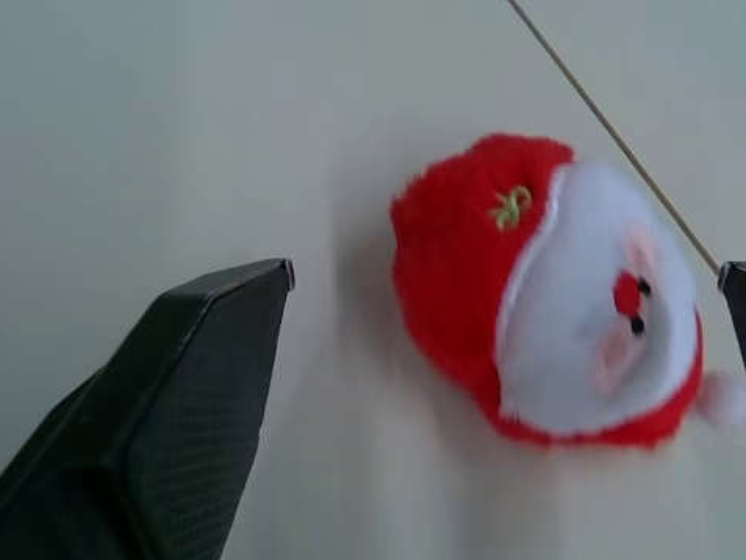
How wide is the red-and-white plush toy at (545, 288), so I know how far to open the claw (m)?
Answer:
0.062 m
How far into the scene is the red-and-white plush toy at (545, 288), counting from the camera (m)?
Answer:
0.127 m
